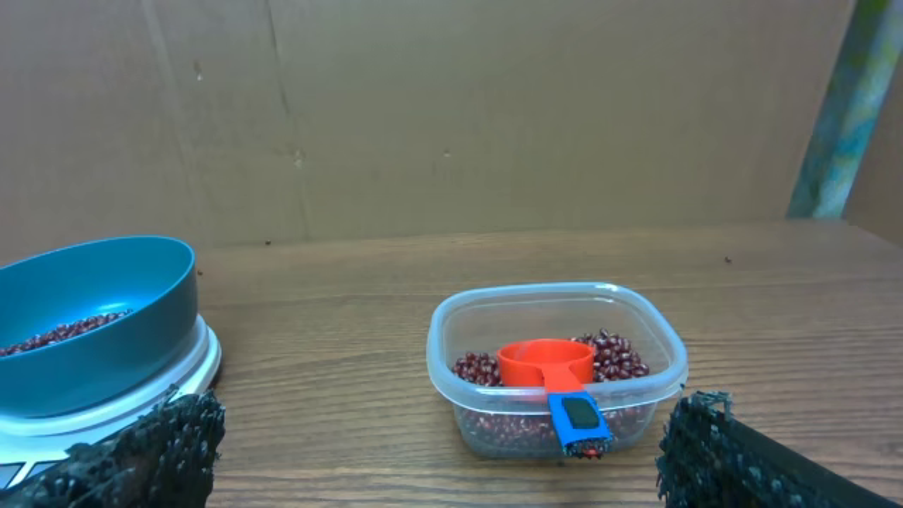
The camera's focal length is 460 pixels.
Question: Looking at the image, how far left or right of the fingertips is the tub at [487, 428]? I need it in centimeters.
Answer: Right 2.3cm

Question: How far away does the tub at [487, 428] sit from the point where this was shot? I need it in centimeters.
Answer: 27.6cm

